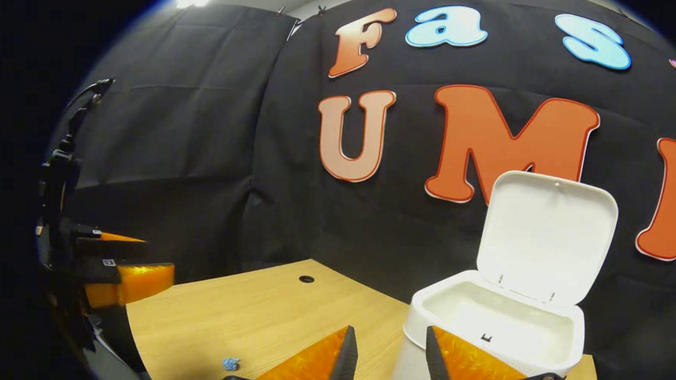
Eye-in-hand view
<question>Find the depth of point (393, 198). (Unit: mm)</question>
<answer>624 millimeters</answer>
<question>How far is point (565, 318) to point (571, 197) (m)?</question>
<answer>0.185 meters</answer>
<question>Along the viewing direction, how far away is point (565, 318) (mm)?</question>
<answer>157 millimeters</answer>
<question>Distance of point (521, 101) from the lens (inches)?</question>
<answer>14.5 inches</answer>
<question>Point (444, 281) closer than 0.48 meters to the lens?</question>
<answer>yes</answer>
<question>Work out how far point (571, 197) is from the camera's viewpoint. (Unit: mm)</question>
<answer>189 millimeters</answer>
